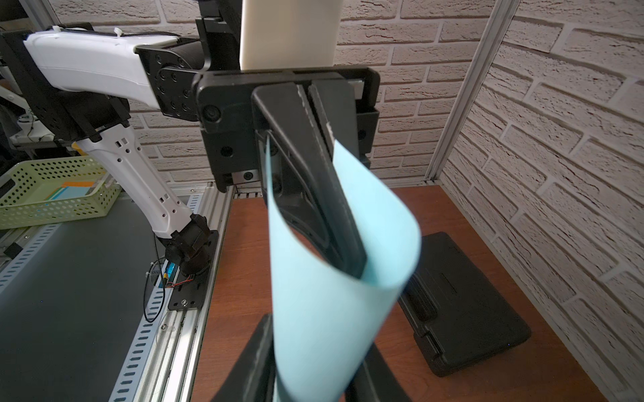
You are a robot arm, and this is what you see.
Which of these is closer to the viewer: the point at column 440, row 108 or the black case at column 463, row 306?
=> black case at column 463, row 306
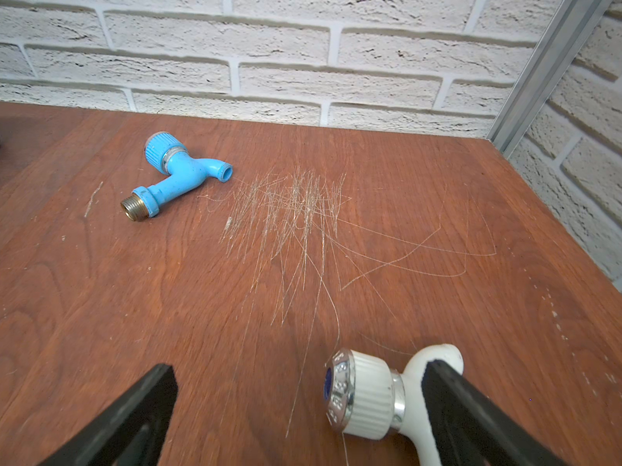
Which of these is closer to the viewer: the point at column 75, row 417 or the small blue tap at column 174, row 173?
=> point at column 75, row 417
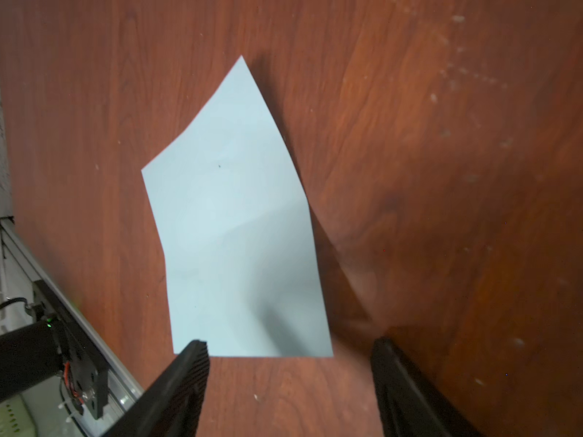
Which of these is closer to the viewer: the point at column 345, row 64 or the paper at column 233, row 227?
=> point at column 345, row 64
